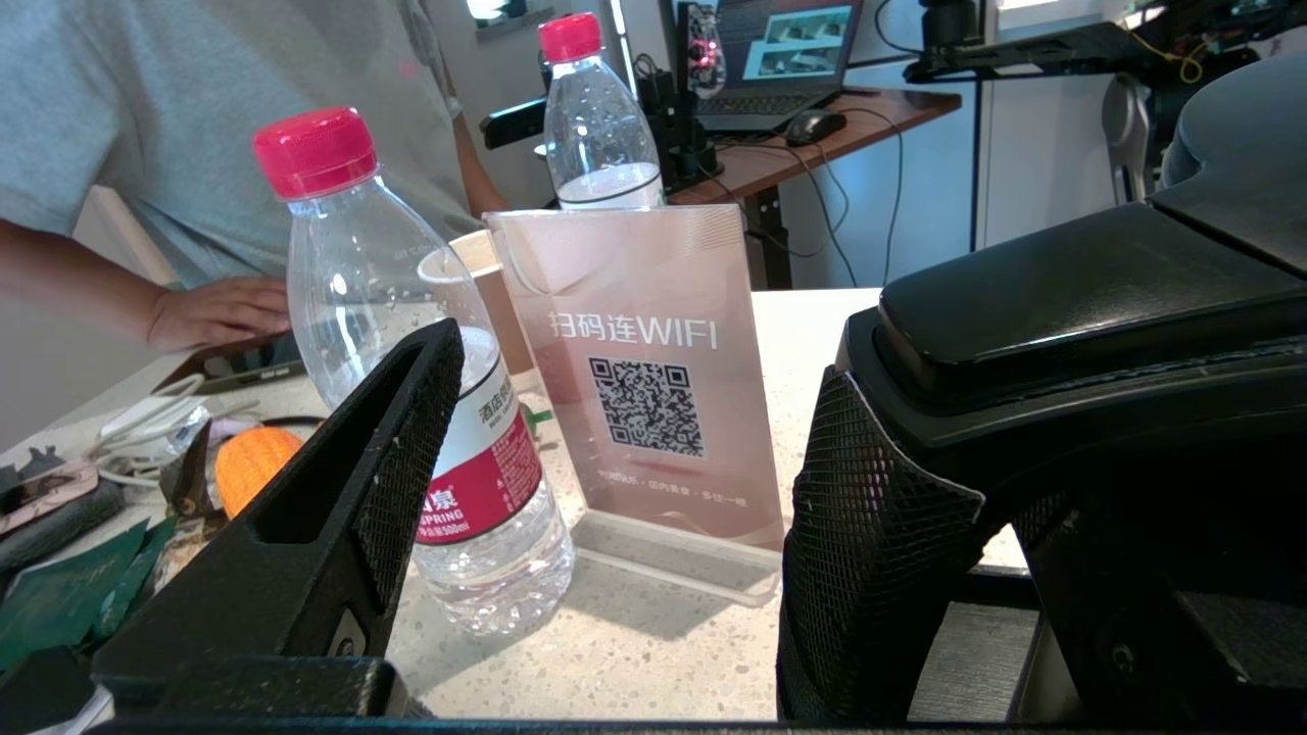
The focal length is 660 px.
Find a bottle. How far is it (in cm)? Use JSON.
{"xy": [600, 151], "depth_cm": 36.4}
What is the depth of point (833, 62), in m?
1.171
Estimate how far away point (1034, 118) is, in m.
1.386
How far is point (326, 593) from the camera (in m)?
0.075
